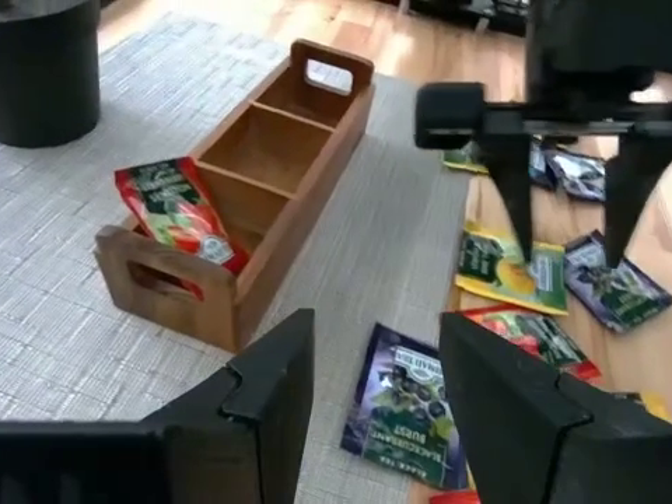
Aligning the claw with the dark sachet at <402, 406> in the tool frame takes 0.020 meters to the right and 0.104 meters down.
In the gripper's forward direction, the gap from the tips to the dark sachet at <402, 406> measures 0.105 meters.
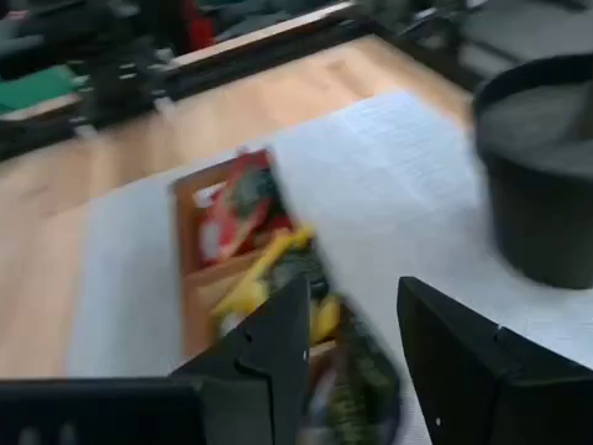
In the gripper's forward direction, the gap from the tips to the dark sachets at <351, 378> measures 0.021 meters.
